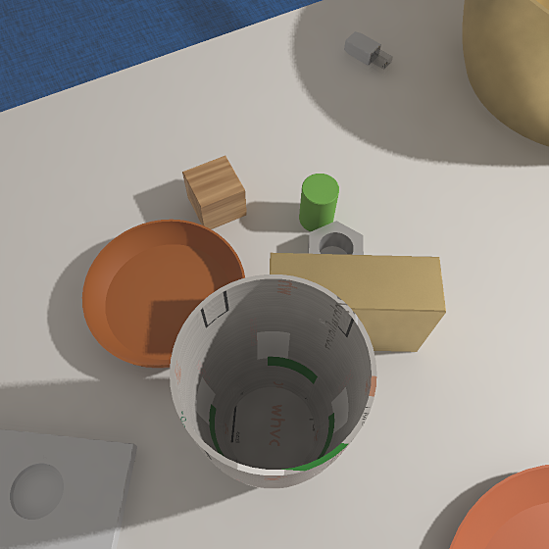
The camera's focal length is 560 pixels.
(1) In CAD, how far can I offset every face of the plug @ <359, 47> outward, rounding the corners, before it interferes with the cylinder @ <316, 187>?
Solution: 15.2cm
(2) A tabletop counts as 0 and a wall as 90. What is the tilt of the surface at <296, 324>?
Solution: 88 deg
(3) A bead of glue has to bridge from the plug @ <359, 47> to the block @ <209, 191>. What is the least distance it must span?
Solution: 17.4cm
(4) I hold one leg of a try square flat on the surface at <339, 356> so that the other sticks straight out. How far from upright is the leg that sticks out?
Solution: 88 deg
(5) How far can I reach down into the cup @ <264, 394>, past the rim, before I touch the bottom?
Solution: 13.5cm
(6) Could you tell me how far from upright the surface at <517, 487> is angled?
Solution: 59 deg
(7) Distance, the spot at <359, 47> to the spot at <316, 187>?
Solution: 17.6cm
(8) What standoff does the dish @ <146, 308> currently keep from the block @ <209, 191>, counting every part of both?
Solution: 0.7cm
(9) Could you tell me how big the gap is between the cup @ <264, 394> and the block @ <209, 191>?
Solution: 11.7cm
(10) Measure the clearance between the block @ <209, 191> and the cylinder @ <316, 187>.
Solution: 4.0cm
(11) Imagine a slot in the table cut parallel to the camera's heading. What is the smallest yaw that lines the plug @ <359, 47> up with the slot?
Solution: 52 deg
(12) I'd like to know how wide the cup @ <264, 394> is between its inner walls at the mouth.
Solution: 8.3cm
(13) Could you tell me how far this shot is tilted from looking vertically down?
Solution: 26 deg
